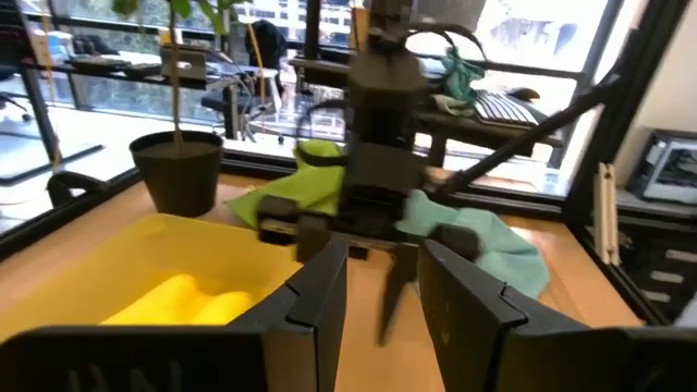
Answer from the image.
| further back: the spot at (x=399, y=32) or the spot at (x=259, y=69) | the spot at (x=259, y=69) |
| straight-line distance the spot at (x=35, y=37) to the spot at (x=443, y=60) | 6 ft |
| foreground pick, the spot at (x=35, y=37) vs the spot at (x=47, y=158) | the spot at (x=35, y=37) |
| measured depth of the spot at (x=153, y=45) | 9 ft |
